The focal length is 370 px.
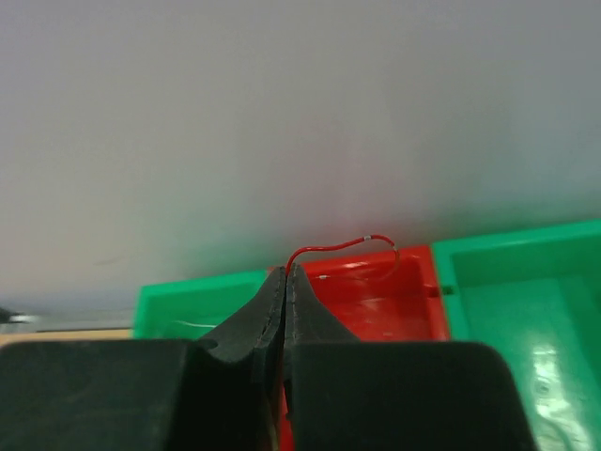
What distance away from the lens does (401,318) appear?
12.37 inches

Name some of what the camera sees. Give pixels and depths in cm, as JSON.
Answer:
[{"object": "red bin", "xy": [376, 305], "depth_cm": 32.5}]

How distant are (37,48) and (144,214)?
0.446 feet

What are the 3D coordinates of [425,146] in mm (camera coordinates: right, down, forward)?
(70, -46, 209)

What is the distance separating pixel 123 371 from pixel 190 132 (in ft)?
0.619

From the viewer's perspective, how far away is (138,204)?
0.267 meters

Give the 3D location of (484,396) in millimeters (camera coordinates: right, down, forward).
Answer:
(15, 14, 31)

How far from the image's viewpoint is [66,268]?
369 mm

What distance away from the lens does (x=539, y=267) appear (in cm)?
28.0

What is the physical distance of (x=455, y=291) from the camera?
0.244 m

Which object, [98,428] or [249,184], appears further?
[249,184]

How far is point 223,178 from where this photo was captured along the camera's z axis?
238mm

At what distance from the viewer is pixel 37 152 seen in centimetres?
21.9

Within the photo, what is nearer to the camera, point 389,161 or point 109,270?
point 389,161

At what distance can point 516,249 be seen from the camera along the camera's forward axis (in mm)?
254

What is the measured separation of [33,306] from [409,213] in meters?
0.469

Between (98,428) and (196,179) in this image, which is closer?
(98,428)

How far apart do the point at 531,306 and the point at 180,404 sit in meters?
0.327
